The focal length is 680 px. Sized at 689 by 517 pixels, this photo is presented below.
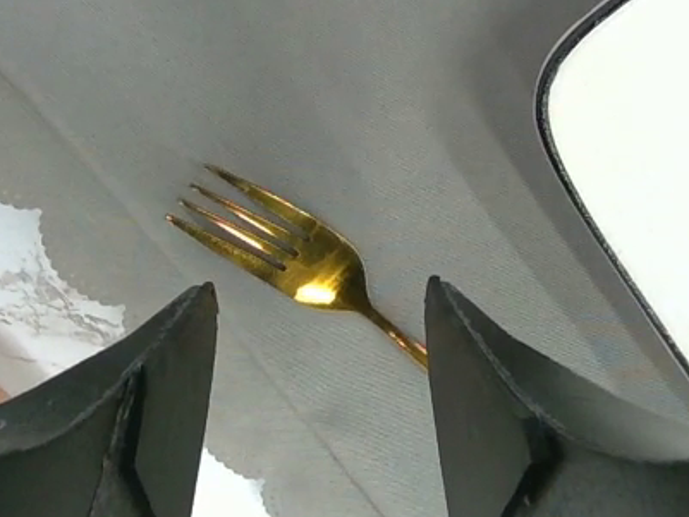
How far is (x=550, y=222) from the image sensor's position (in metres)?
0.179

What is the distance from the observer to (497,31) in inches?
6.34

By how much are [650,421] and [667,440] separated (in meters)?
0.011

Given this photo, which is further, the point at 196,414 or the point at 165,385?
the point at 196,414

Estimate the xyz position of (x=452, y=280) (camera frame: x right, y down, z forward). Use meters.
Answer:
(0.030, 0.006, 0.188)

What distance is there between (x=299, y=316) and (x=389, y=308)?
0.026 meters

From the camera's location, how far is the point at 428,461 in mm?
211

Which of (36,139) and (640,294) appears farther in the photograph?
(36,139)

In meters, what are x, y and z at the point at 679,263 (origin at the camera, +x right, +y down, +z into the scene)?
(0.082, 0.001, 0.166)

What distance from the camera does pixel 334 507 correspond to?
0.230 meters

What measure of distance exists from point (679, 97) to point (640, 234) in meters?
0.033

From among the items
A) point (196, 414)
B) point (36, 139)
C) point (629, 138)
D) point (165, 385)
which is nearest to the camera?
point (165, 385)

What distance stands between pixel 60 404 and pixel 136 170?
4.48 inches

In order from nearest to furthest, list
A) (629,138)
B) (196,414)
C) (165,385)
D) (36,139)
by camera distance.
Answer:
(165,385) < (196,414) < (629,138) < (36,139)

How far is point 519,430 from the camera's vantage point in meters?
0.079

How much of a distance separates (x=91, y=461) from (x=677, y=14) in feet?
0.459

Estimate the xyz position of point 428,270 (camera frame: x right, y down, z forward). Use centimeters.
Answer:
(2.3, 0.3, 18.8)

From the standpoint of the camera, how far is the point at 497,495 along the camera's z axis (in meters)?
0.091

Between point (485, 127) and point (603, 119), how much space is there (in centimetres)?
3.1

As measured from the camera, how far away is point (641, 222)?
16.2 centimetres

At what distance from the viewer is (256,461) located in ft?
0.748

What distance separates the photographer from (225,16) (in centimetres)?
16.6

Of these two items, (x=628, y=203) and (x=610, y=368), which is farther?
(x=610, y=368)
